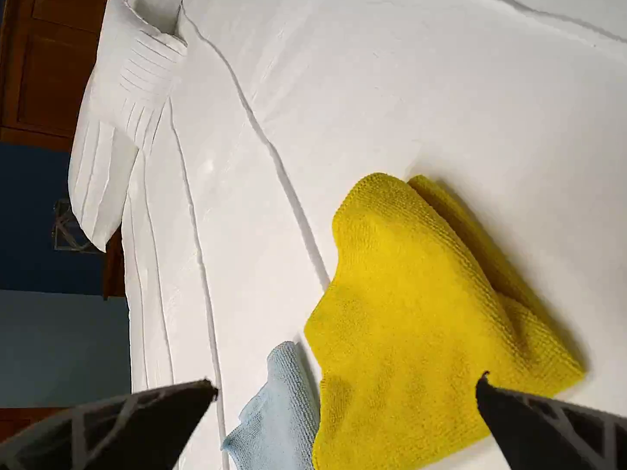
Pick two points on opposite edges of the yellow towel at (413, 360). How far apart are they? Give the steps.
Real size ≈ 13.2 cm
Endpoints: (332, 226), (465, 446)
Size in pixels = √((465 - 332)² + (446 - 226)²) = 257 px
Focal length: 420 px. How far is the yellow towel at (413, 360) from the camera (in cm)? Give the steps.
Depth = focal length × real size / size in pixels = 420 × 13.2 / 257 = 21.6 cm
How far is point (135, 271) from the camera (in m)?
1.172
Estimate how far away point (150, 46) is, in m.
0.991
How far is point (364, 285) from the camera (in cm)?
25.0
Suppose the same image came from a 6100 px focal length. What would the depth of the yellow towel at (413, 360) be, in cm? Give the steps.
Depth = focal length × real size / size in pixels = 6100 × 13.2 / 257 = 313.3 cm
